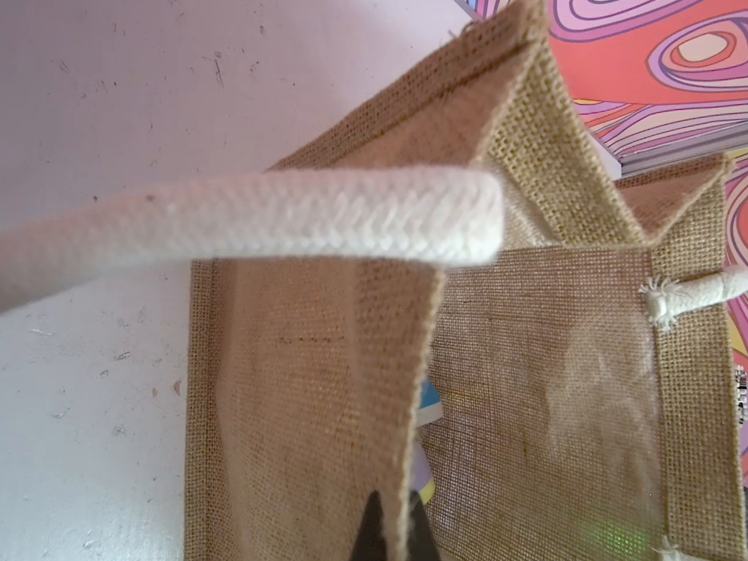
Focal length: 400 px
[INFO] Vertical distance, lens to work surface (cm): 27.2
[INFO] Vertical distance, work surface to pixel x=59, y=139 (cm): 0.0
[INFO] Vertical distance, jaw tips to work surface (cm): 19.9
